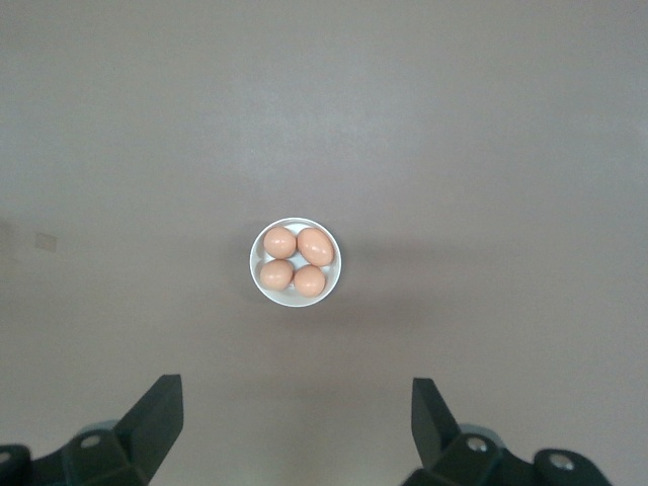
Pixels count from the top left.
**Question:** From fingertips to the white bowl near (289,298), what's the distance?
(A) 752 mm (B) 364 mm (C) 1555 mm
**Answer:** B

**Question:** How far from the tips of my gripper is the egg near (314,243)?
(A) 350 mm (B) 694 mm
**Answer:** A

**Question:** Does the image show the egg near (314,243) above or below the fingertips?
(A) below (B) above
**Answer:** B

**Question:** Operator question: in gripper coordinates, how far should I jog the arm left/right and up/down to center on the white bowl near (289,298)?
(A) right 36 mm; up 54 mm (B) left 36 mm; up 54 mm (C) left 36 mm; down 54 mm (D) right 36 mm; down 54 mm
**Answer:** C

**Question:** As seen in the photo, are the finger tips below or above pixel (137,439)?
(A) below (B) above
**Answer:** B

